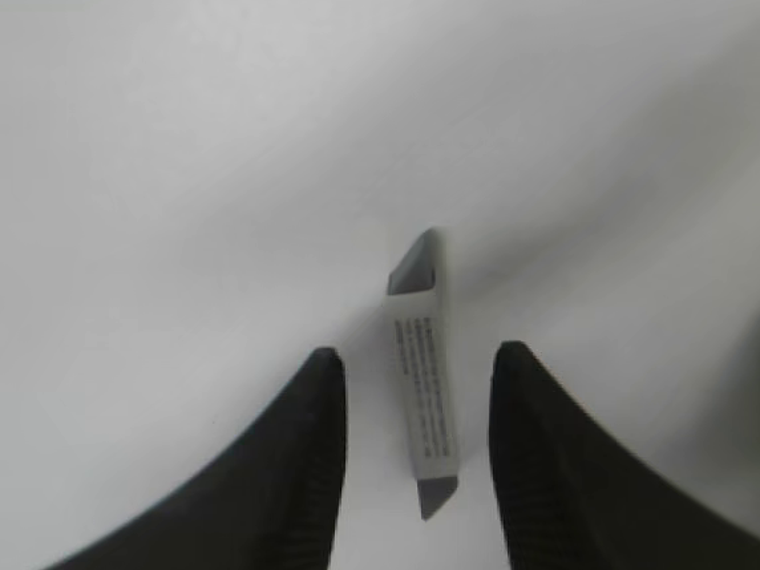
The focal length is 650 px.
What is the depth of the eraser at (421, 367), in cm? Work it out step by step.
Actual size ≈ 6.2 cm
Opposite edges: (413, 243), (431, 518)
Size in pixels = √((431 − 413)² + (518 − 243)²) = 276 px
Depth = focal length × actual size ÷ size in pixels = 650 × 6.2 ÷ 276 = 14.6 cm
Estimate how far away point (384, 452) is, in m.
0.15
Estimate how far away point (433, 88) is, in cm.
12.4
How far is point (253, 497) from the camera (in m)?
0.07
